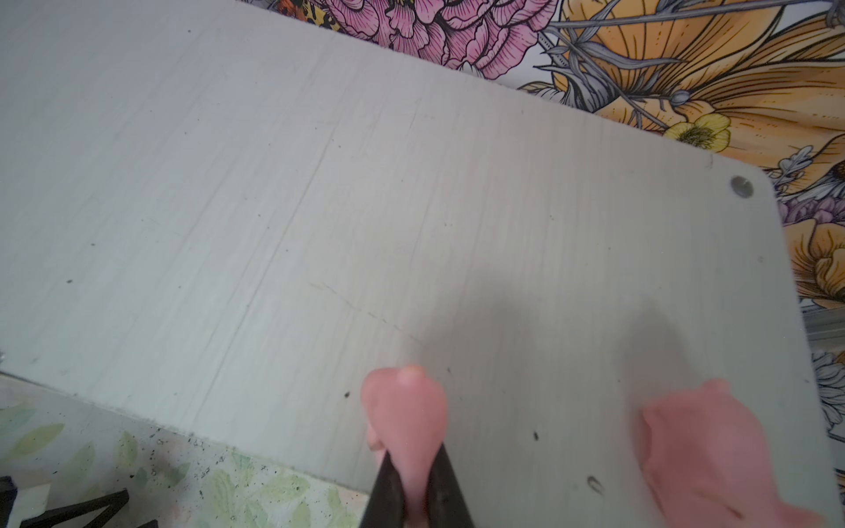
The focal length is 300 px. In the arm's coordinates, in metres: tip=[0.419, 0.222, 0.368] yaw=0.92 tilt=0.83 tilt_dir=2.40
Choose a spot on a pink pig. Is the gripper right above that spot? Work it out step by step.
Pink pig: at (708, 459)
Going straight down, the gripper lands at: (408, 444)
Offset right in the picture ≈ 0.092 m
Offset up in the picture ≈ -0.003 m
Picture right, in the arm's axes = (cos(yaw), sin(yaw)) = (cos(0.92), sin(0.92)) = (0.606, 0.796)
Picture up, in the arm's axes = (-sin(yaw), cos(yaw)) = (-0.796, 0.606)
Move = offset right * picture right + offset up * picture up = 0.092 * (0.606, 0.796) + (-0.003) * (-0.796, 0.606) = (0.058, 0.071) m
Goal = tip + move = (0.419, 0.222) + (0.058, 0.071) = (0.477, 0.293) m
Distance to move = sqrt(0.058^2 + 0.071^2) = 0.092 m
Lined up (within 0.02 m)? 0.092 >= 0.02, so no
